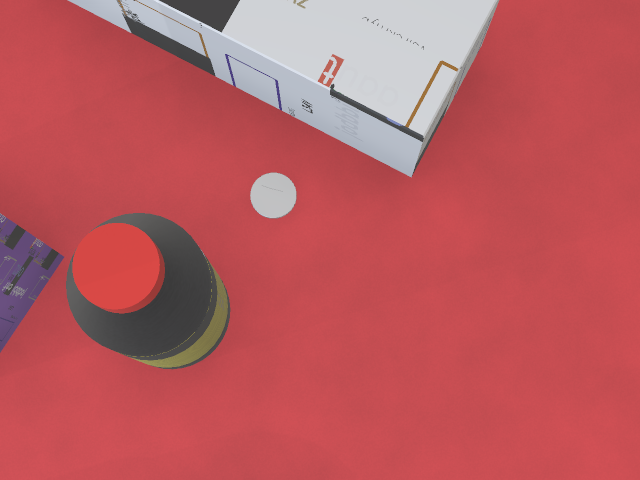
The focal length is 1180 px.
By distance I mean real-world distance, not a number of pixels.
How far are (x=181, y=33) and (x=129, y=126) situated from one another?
64 mm

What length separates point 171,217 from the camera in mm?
555

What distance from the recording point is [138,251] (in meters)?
0.40

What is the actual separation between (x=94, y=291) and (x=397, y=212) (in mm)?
193

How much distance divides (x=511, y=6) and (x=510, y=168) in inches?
3.17

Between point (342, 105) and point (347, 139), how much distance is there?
2.04 inches

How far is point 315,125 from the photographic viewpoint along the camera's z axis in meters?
0.55

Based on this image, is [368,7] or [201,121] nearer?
[368,7]

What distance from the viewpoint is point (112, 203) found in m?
0.56

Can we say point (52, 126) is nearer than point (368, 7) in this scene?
No

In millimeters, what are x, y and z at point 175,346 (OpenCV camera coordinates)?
(-56, 41, 454)

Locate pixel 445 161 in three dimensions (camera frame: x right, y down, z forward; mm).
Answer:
(60, -37, 558)

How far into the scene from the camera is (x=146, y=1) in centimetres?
49.9

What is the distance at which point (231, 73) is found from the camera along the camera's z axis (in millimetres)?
541

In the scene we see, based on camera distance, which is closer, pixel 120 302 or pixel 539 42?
pixel 120 302

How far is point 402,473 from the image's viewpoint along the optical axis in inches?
21.04

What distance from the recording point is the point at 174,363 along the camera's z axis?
509mm
